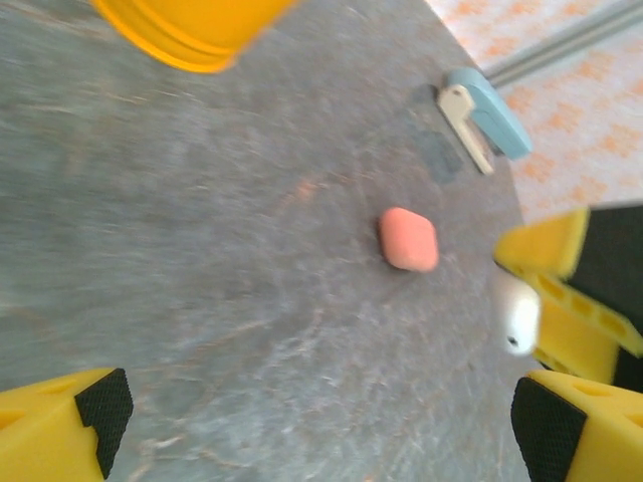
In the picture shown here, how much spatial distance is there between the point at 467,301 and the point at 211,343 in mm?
294

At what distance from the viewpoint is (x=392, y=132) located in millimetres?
351

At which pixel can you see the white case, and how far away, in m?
(519,311), 0.175 m

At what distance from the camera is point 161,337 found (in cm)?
14.9

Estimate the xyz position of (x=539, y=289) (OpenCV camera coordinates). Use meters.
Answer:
(0.096, 0.021, 0.169)

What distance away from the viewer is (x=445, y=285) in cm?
35.6

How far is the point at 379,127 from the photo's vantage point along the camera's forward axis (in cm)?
33.3

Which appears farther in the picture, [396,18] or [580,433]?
[396,18]

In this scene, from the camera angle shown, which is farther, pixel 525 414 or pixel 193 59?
pixel 193 59

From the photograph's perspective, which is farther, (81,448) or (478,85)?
(478,85)

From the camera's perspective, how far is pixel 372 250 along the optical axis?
27.7 cm

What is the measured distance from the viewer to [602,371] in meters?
0.197

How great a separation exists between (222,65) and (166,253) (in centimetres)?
10.6

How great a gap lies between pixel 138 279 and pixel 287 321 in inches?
3.10

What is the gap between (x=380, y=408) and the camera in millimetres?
241

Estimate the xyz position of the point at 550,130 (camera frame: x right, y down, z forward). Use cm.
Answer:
(42.5, -20.4, 71.4)

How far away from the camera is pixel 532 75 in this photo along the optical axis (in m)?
0.739

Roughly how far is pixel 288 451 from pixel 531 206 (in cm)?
69.5
